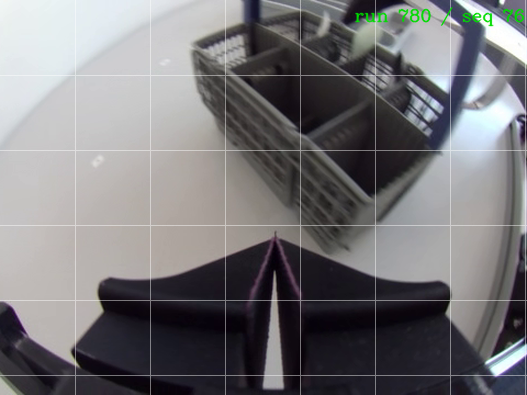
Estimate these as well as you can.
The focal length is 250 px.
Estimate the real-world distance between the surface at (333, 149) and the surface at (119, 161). ~267 mm
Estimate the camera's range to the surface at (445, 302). ~36 mm
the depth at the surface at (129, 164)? ~286 mm
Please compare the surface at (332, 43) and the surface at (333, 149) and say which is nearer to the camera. the surface at (333, 149)
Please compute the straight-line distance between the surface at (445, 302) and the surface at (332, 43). ~285 mm
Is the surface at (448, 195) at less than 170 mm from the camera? no
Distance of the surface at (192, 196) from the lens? ~261 mm
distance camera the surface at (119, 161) ~289 mm
